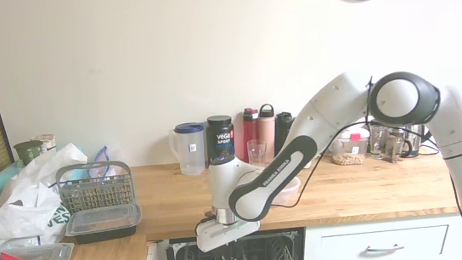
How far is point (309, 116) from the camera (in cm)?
75.7
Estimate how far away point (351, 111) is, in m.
0.72
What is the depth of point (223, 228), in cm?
96.0
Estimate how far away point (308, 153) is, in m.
0.75
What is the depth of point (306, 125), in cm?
75.6
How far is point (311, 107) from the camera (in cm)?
76.0
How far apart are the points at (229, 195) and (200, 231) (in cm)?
13.4
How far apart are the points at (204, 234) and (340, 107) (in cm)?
47.6
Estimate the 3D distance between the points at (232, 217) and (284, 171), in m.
0.23
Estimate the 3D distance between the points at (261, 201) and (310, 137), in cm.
18.5
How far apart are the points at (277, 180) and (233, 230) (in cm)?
26.8
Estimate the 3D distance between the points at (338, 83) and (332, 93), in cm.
2.3
